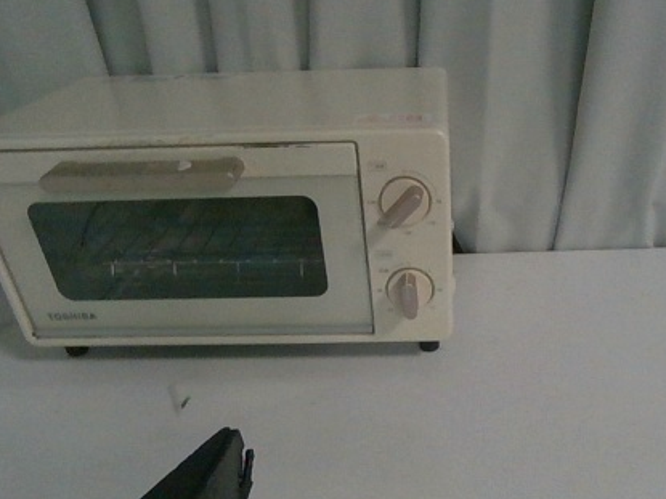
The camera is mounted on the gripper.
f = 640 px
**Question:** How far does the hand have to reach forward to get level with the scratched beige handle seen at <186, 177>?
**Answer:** 30.3 centimetres

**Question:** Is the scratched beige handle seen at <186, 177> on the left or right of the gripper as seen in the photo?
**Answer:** left

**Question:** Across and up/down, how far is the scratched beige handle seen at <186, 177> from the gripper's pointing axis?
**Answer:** 15.7 centimetres left; 6.8 centimetres down

